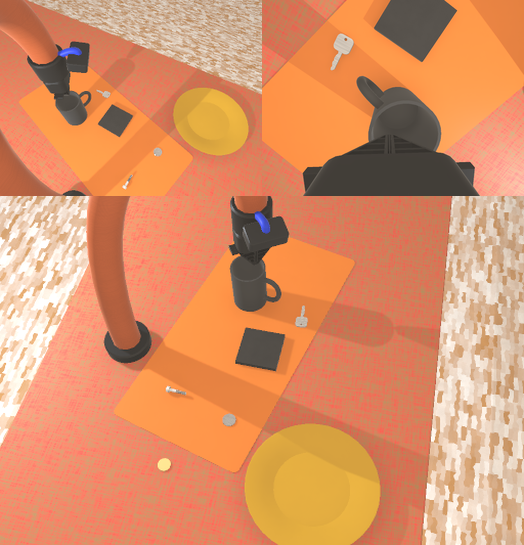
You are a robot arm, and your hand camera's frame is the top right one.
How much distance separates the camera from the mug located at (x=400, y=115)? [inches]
Somewhere near 9.4 inches.
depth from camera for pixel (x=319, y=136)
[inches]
Looks like 9.6 inches.
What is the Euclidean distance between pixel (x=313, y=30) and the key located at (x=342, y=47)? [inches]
I get 1.8 inches.
